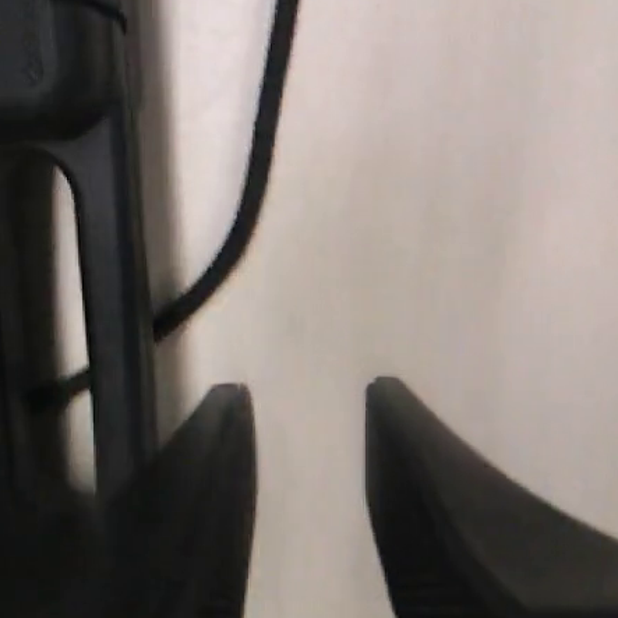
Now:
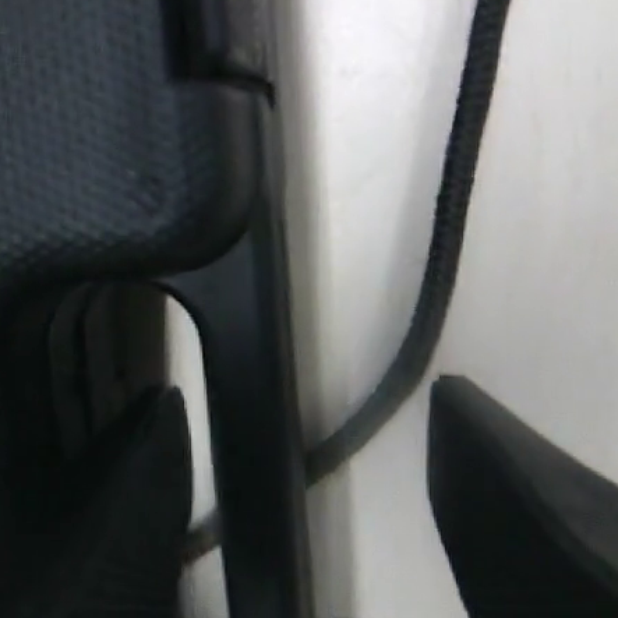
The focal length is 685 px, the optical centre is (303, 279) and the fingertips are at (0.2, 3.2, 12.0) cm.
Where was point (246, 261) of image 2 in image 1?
[106, 144]
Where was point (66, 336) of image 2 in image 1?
out of view
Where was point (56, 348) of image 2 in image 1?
out of view
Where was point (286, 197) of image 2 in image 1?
[142, 116]
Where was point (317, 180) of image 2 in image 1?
[169, 107]
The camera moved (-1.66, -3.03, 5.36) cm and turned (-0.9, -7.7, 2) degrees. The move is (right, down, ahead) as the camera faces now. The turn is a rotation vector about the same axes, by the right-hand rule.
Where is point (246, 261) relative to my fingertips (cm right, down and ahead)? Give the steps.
Match in image 1: (106, 144)
Lens distortion: small
Without the rotation = (106, 144) rotated by (0.9, 7.7, -2) degrees = (197, 142)
Parallax in y = 142 − 261 = -119 px
Pixels from centre = 142 − 279 = -137 px
Depth = (focal length × move down − pixels from centre × move ahead) / parallax = (685 × (-3.03) − (-137) × 5.36) / (-119) = (-2075.55 − (-734.32)) / (-119) = -1341.23 / (-119) = 11.3 cm
Right of the camera = (x − centre x) × depth / focal length = (246 − 303) × 11.3 / 685 = -0.9 cm
Down from the camera = (y − centre y) × depth / focal length = (261 − 279) × 11.3 / 685 = -0.3 cm
Offset = (right, down, depth) − fingertips = (-0.9, -0.3, 11.3) − (0.2, 3.2, 12.0) = (-1.1, -3.5, -0.7) cm
Is that point where the fingertips would close? no
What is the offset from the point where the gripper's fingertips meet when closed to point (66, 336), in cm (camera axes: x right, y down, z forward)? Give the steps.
Match in image 1: out of view, so can't triangulate
Depth by eye ≈ 11.0 cm
Right of the camera = (x − centre x) × depth / focal length = (66 − 303) × 11.0 / 685 = -3.8 cm
Down from the camera = (y − centre y) × depth / focal length = (336 − 279) × 11.0 / 685 = 0.9 cm
Offset = (right, down, depth) − fingertips = (-3.8, 0.9, 11.0) − (0.2, 3.2, 12.0) = (-4.0, -2.3, -1.0) cm
Is that point where the fingertips would close? no
